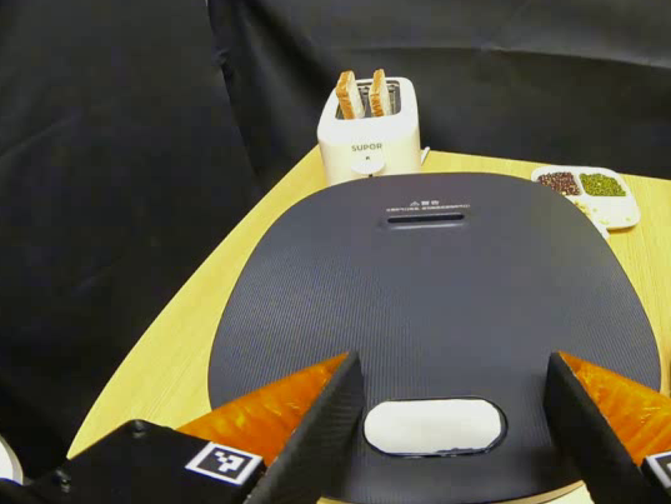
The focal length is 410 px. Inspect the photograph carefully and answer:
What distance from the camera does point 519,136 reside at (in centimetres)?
61.1

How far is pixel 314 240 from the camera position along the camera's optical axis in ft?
0.73

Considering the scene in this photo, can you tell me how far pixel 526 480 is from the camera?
0.350 ft

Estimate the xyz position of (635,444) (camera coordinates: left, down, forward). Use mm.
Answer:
(-70, 63, 72)

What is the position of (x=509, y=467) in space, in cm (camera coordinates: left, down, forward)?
(-5.2, 8.9, 11.3)

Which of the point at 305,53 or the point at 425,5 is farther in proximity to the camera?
the point at 305,53

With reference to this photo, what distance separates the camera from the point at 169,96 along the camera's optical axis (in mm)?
697

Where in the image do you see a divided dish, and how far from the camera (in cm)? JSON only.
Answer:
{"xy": [590, 190], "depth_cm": 46.6}

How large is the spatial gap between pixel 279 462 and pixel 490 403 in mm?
86

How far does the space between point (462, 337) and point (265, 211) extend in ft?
1.56

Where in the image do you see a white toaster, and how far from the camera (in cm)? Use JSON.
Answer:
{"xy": [367, 128], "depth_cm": 40.0}

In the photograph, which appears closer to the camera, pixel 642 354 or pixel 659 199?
pixel 642 354

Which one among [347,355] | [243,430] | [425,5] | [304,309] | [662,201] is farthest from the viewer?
[425,5]

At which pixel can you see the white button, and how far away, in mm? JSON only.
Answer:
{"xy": [434, 425], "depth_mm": 135}

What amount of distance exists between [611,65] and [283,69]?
0.62 m

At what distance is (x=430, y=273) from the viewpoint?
189mm

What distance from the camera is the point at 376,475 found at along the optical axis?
0.408 ft

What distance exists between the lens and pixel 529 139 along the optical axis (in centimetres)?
60.8

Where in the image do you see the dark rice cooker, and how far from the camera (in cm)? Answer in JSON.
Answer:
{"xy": [421, 297], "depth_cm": 18.0}

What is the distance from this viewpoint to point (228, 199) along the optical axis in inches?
35.39

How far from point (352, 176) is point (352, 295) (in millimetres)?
268
